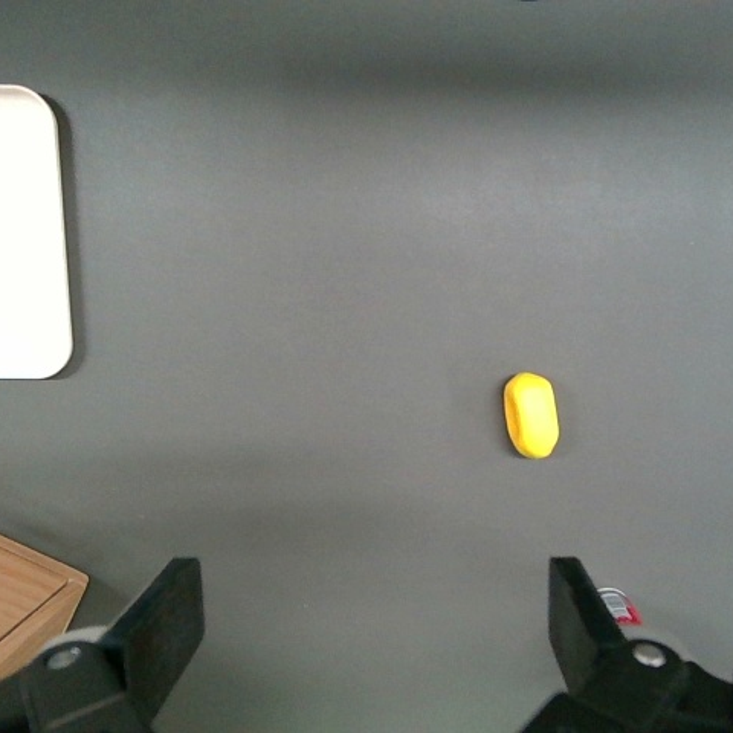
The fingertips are 0.42 m off the work surface.
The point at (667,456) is 0.00 m above the work surface.
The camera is 0.56 m above the work surface.
